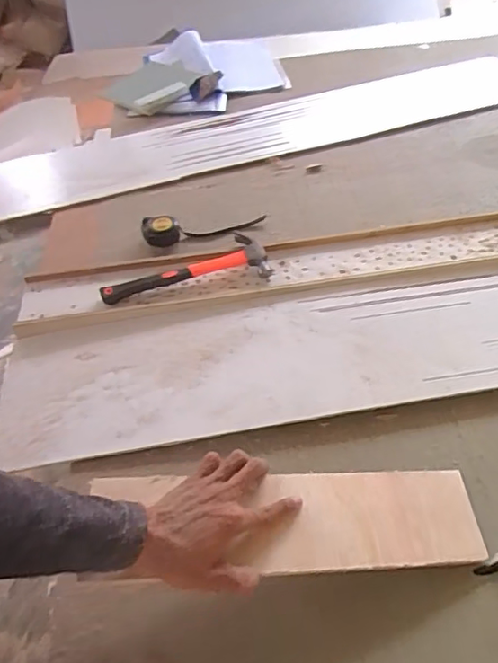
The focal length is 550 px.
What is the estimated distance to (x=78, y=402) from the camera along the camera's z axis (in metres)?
0.767

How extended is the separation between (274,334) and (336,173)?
418mm

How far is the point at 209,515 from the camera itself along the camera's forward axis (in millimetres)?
553

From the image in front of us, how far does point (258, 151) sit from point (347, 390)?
23.65 inches

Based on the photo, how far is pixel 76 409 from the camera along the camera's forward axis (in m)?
0.761

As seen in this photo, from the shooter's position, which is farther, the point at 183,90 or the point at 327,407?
the point at 183,90

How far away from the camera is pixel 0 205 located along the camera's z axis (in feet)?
3.535

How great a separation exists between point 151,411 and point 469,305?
47.7 cm

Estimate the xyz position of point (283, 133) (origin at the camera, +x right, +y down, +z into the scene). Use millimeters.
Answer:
(74, -427, 1146)

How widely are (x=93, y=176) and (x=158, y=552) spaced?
2.694 ft

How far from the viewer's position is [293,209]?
989 mm

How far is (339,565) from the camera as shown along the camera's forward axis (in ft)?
1.918

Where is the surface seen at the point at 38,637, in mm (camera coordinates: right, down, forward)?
(-459, 664, 1333)

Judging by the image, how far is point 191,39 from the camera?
1397mm

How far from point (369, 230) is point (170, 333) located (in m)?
0.374

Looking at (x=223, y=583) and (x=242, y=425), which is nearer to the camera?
(x=223, y=583)

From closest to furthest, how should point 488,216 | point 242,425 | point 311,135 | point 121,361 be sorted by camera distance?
point 242,425, point 121,361, point 488,216, point 311,135

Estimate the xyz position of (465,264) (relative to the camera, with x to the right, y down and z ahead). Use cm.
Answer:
(34.3, -10.6, 85.0)

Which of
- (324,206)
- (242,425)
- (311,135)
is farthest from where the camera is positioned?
(311,135)

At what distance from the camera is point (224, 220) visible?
979 mm

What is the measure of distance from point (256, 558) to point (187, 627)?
4.08 inches

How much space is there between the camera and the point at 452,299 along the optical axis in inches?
32.02

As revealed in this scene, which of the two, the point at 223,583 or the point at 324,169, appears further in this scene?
the point at 324,169
